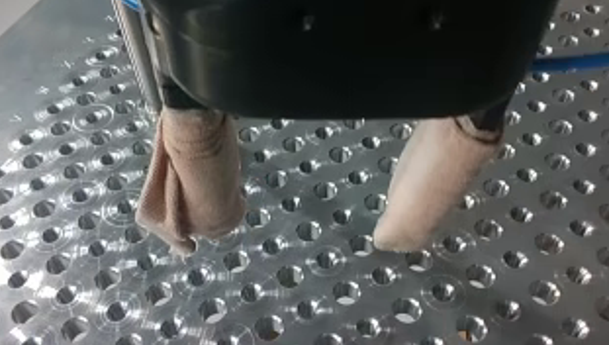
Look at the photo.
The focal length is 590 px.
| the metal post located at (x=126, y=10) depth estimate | 0.21 m |
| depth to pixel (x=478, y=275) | 0.20 m |
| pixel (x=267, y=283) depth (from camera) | 0.20 m |
